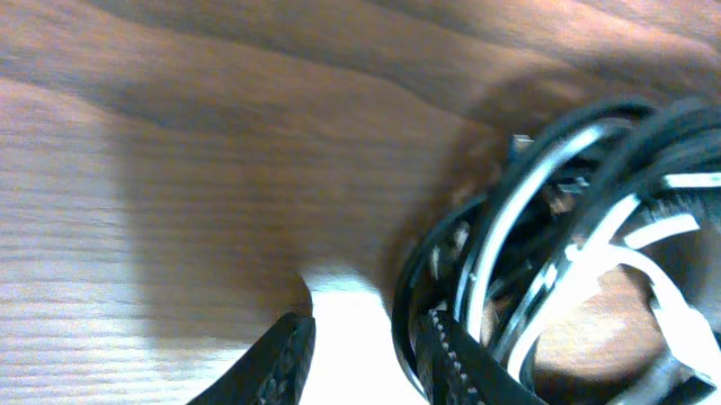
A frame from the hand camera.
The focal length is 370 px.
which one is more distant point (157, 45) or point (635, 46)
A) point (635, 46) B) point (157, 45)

A

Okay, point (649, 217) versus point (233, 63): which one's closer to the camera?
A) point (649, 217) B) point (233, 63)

B

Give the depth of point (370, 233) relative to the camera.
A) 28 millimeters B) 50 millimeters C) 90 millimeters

C

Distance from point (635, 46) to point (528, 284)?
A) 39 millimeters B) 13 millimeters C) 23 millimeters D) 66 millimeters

D

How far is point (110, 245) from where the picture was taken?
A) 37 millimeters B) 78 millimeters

B

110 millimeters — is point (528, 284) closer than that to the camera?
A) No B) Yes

B

